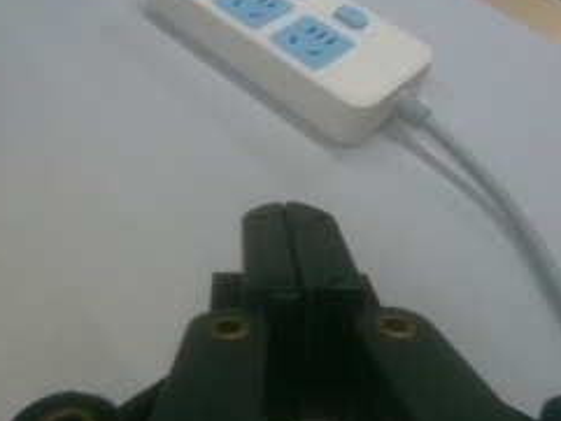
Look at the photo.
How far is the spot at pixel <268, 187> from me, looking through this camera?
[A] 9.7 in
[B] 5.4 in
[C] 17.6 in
[A] 9.7 in
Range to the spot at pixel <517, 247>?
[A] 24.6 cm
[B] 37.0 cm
[A] 24.6 cm
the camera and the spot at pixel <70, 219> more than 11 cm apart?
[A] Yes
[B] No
[A] Yes
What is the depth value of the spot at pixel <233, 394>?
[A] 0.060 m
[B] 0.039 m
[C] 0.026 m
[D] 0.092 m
[A] 0.060 m
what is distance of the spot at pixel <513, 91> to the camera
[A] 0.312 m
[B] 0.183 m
[A] 0.312 m
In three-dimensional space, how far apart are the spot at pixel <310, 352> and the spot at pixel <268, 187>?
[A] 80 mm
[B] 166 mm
[B] 166 mm
